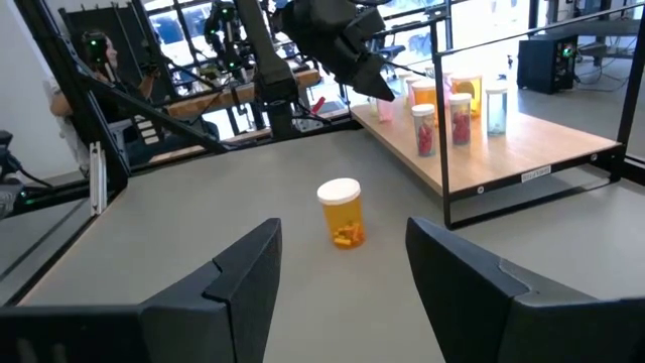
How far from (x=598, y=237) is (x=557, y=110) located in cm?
300.7

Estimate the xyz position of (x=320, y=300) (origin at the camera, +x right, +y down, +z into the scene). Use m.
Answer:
(0.003, 0.107, 0.292)

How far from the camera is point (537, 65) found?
10.136 ft

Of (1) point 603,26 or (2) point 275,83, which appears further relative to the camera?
(1) point 603,26

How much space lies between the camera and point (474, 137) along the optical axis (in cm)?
42.9

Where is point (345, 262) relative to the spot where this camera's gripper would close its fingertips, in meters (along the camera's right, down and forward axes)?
(0.018, 0.065, 0.225)

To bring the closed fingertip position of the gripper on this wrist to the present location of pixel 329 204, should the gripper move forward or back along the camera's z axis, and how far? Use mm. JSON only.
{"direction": "forward", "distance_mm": 223}

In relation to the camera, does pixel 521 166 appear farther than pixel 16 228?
No

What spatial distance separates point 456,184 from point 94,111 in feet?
2.192

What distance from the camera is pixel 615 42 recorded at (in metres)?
3.093

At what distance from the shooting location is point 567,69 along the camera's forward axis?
2.990m

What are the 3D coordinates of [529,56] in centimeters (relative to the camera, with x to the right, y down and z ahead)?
(207.0, -120.9, 315.6)

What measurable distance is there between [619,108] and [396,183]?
3.009 meters

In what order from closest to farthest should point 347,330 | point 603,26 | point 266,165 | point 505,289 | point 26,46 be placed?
point 505,289 < point 347,330 < point 266,165 < point 603,26 < point 26,46

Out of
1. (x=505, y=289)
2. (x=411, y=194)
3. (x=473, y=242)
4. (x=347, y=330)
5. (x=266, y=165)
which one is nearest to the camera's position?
(x=505, y=289)

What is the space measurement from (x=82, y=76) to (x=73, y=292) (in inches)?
16.70

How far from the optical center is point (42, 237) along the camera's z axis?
1.855 feet

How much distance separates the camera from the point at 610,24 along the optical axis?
2725 millimetres

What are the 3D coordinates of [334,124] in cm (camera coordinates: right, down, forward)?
(3.6, -12.4, 71.8)

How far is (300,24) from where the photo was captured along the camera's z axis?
1.505ft

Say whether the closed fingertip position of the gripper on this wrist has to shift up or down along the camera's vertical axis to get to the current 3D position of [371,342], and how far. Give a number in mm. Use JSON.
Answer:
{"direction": "down", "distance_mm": 101}

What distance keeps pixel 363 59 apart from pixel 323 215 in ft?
0.735

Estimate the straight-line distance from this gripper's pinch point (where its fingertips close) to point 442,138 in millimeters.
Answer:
232

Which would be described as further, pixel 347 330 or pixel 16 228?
pixel 16 228

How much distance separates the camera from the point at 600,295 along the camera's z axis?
0.240 metres

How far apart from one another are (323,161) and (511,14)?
170.97 inches

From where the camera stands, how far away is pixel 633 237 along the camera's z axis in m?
0.286
